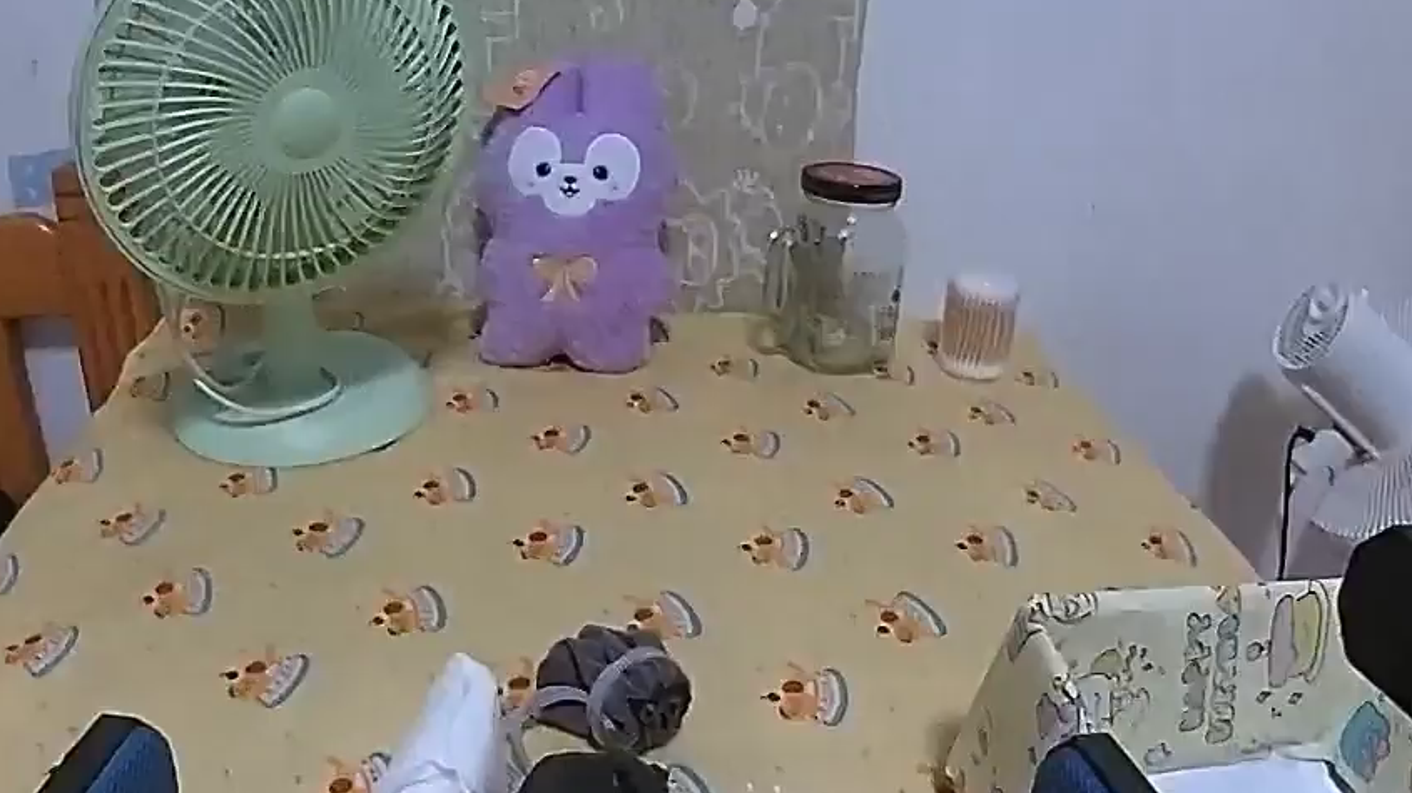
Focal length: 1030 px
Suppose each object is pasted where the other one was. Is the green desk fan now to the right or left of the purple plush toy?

Right.

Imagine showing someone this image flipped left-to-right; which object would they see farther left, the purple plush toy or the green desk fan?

The purple plush toy.

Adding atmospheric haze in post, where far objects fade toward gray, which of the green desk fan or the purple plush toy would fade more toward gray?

The purple plush toy.

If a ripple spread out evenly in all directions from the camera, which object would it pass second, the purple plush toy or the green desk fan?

The purple plush toy.

